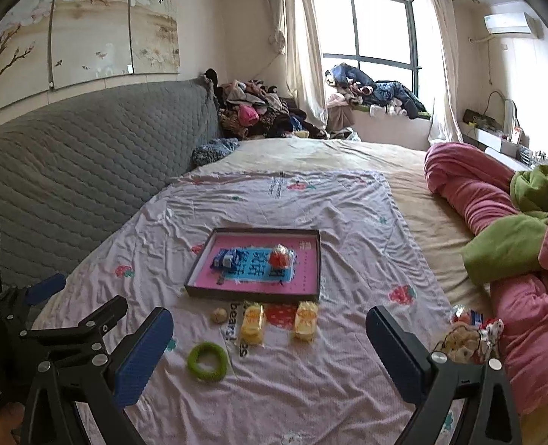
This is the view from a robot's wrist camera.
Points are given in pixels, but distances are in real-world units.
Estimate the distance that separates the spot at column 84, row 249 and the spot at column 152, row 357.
approximately 845 mm
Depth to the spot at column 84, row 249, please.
approximately 638 mm
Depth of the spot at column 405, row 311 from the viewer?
approximately 405 mm
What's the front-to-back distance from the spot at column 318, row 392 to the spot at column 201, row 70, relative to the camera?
approximately 1538 mm
